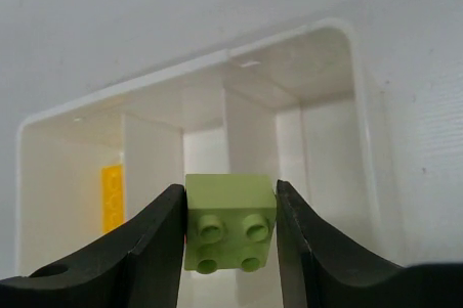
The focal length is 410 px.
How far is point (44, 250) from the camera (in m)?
0.301
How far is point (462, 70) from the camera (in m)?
0.231
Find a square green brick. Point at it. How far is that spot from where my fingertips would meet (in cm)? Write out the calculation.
Where the fingertips would meet: pixel (231, 192), depth ≈ 14.9 cm
Square green brick: pixel (230, 221), depth ≈ 14.0 cm
Forward = object depth − fingertip depth = 14.0 − 14.9 = -0.9 cm
Right of the fingertips ≈ 0.0 cm
Down from the fingertips ≈ 0.9 cm
Straight-line distance = √(forward² + right² + down²) = √((-0.9)² + 0.0² + 0.9²) = 1.3 cm
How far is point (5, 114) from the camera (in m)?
0.502
